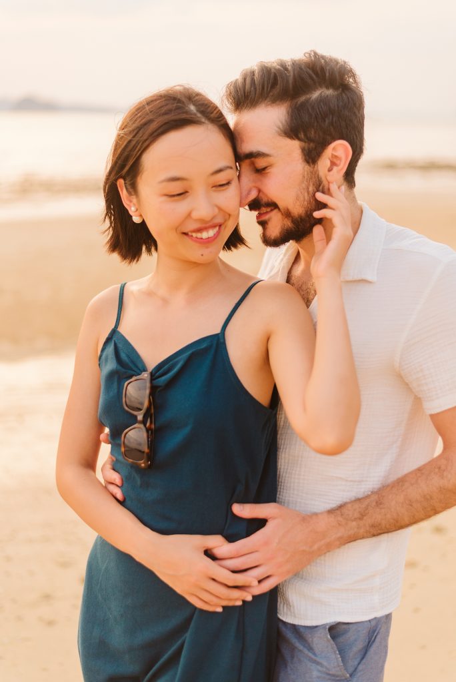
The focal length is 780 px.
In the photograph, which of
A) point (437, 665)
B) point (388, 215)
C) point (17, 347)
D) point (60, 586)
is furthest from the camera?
point (388, 215)

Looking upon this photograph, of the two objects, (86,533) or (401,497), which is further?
(86,533)

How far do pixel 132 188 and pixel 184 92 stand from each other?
12.1 inches

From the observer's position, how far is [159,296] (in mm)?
2342

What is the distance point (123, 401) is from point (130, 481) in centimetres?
24

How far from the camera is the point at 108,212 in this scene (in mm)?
2500

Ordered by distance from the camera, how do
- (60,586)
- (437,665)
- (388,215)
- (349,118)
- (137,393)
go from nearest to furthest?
(137,393) → (349,118) → (437,665) → (60,586) → (388,215)

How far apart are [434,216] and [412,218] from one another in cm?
58

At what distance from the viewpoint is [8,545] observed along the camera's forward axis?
4.83 meters

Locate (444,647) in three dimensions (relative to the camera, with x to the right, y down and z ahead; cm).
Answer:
(107, 152, 388)

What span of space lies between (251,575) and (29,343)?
27.7 feet

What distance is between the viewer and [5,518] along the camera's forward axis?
5129 millimetres

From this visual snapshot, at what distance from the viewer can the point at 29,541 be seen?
4.88 metres

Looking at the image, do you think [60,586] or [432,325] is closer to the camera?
[432,325]

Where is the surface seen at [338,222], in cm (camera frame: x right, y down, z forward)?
(31, -33, 218)

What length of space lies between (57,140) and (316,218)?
4648cm

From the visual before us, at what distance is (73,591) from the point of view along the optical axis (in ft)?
14.5

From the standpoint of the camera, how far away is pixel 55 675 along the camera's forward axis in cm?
380

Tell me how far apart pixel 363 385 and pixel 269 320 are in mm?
350

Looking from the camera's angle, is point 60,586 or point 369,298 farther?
point 60,586

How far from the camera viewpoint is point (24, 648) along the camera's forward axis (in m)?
3.98

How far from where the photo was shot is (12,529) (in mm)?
5008

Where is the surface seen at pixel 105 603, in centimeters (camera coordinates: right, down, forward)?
(-35, 76, 226)
